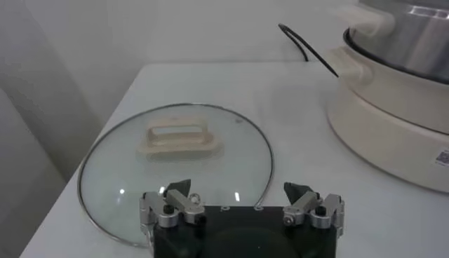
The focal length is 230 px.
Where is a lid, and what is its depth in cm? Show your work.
Position in the image: (181, 141)
Opposite edges: (81, 201), (263, 135)
Size in the image = √((263 − 81)² + (201 − 135)²) = 194 px
Real size ≈ 27.9 cm
Distance from the camera = focal length × real size / size in the image = 230 × 27.9 / 194 = 33.1 cm
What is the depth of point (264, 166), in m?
0.34
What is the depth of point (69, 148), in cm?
80.8
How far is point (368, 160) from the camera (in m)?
0.34
